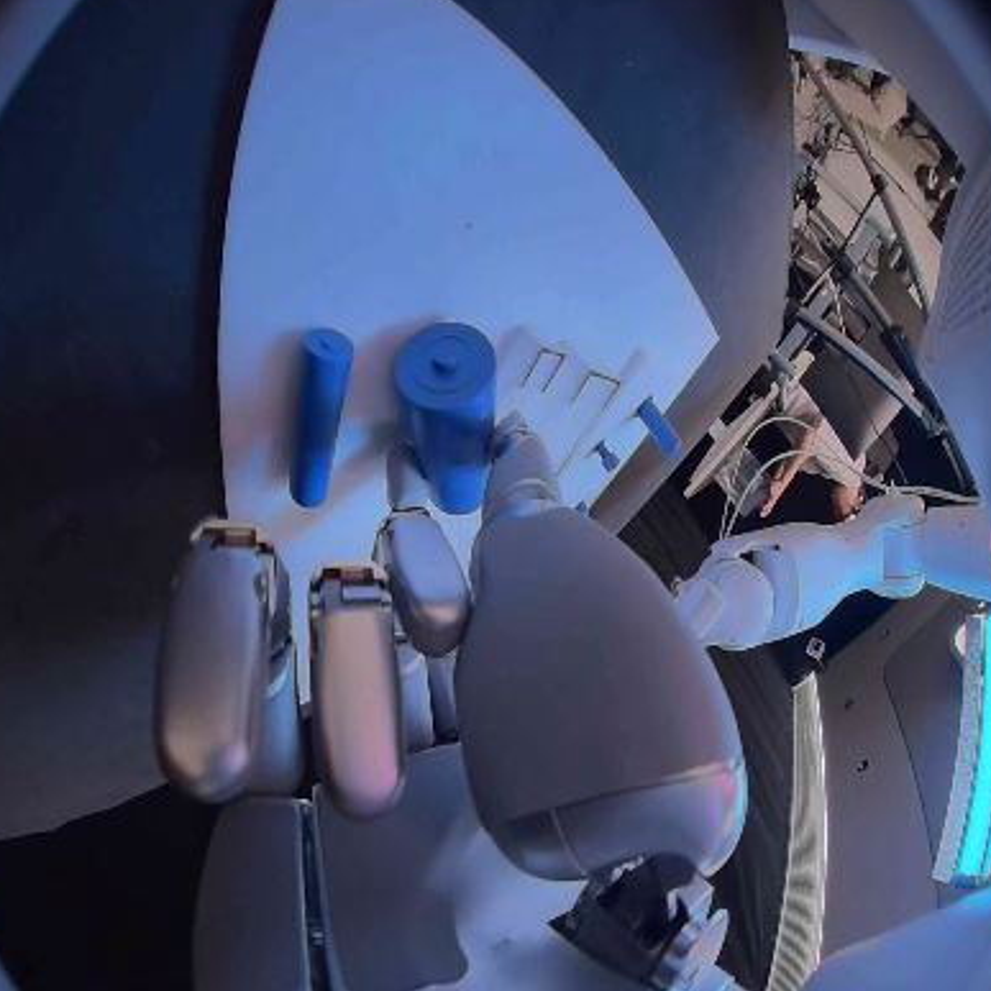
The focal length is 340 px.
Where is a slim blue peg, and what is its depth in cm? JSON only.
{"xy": [318, 410], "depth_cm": 8.9}
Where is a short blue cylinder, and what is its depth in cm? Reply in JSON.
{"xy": [444, 410], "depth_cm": 9.8}
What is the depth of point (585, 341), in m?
0.17
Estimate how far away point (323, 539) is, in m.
0.15
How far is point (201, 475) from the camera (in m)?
0.09
